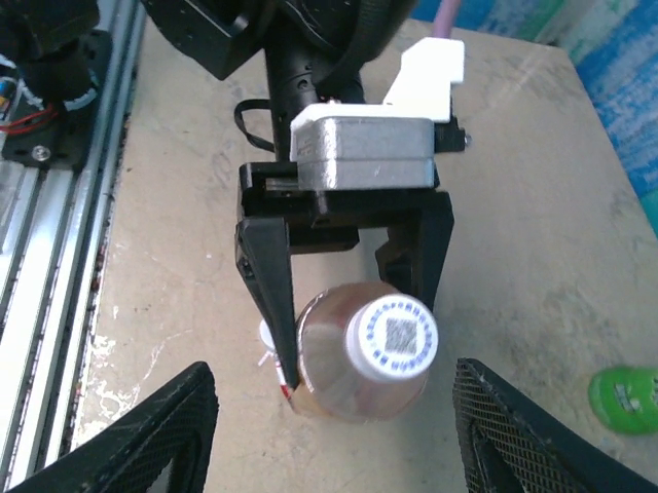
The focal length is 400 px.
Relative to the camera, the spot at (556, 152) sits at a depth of 60.0 cm.
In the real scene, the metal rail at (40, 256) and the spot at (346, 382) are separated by 33.1 cm, point to point.
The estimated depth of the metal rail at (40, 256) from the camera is 35.8 cm.
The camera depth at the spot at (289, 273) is 18.0 cm.
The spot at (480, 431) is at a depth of 8.0 cm.
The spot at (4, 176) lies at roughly 37.9 cm from the camera.
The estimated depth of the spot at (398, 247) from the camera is 21.9 cm.
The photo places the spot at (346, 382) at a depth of 16.7 cm.
